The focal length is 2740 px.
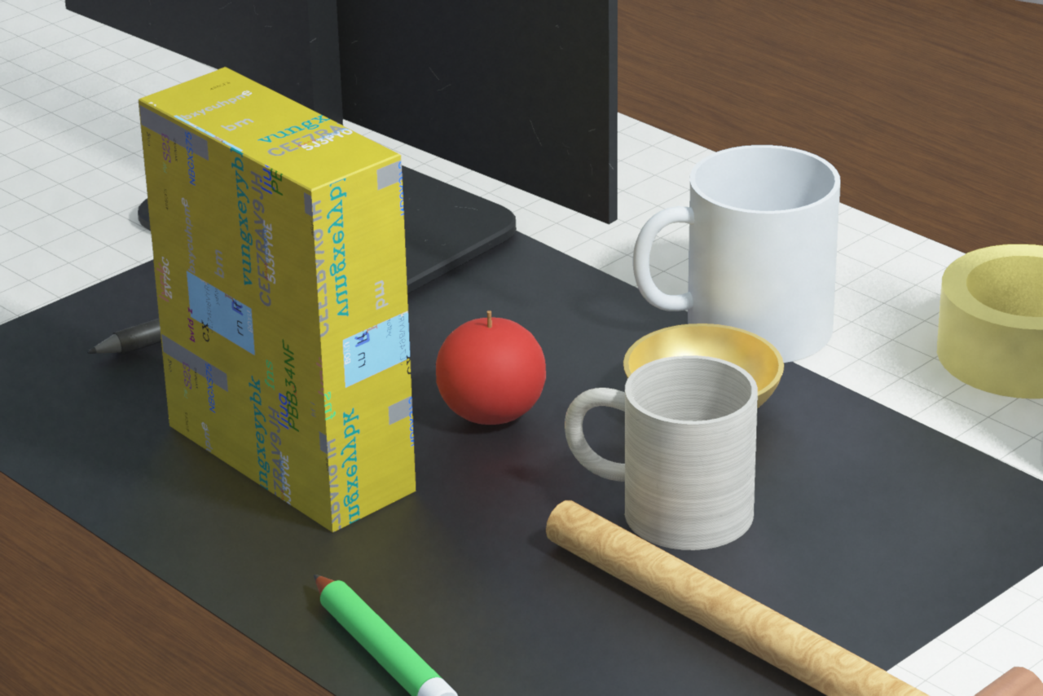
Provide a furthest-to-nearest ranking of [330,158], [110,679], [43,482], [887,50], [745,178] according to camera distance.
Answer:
1. [887,50]
2. [110,679]
3. [745,178]
4. [43,482]
5. [330,158]

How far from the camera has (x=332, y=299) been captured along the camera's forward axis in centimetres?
145.7

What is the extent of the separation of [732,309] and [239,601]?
37.4cm

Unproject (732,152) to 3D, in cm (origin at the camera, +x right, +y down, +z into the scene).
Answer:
(13.1, -12.1, 169.7)

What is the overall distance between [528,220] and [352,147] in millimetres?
399

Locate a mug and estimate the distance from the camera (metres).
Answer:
[680,460], 1.477 metres

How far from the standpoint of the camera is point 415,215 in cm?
183.1

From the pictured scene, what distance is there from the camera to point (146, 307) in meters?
1.750

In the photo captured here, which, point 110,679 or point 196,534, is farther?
point 110,679

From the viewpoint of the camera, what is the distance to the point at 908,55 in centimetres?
378.0

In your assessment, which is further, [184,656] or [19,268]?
[184,656]

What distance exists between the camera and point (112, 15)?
75.12 inches

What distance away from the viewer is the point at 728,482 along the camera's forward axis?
4.889ft

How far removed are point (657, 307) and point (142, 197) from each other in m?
0.403

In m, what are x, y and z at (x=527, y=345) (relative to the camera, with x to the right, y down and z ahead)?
(0.004, -0.002, 1.598)

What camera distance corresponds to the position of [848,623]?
1.446 meters

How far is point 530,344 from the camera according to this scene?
1.601 metres

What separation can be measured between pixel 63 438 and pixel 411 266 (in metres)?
0.274

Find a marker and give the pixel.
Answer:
(380,640)
